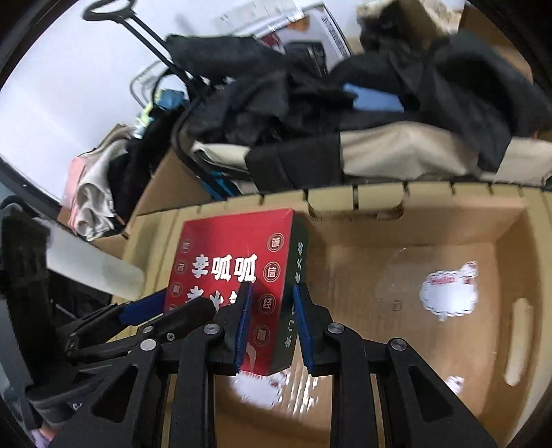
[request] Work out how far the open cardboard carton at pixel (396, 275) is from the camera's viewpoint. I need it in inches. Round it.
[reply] 6 in.
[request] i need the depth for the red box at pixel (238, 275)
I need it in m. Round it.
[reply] 0.14 m.
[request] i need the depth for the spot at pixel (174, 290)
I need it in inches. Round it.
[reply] 6 in.
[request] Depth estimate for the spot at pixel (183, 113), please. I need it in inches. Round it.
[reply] 15 in.
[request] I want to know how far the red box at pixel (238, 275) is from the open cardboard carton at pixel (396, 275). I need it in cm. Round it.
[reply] 13 cm.
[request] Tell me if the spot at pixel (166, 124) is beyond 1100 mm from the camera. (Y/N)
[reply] N.
